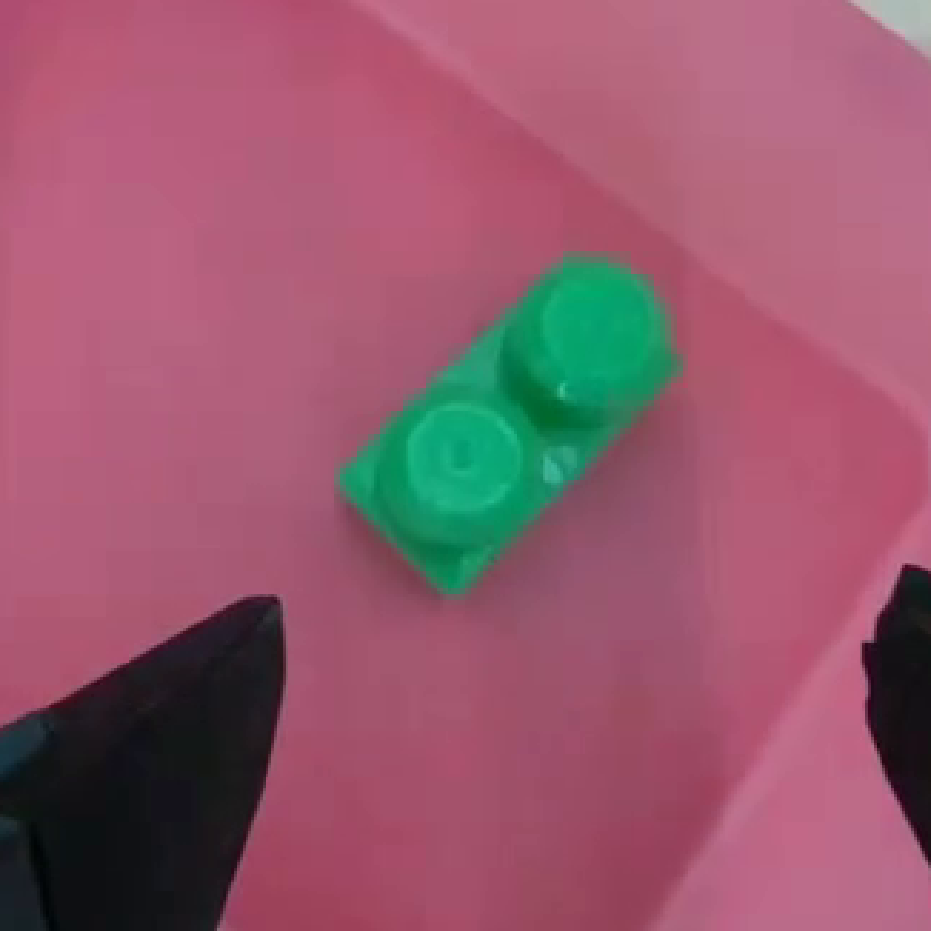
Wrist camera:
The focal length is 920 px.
**Question:** How far apart are the fingertips and the green brick at pixel [509, 426]?
**Answer:** roughly 0.049 m

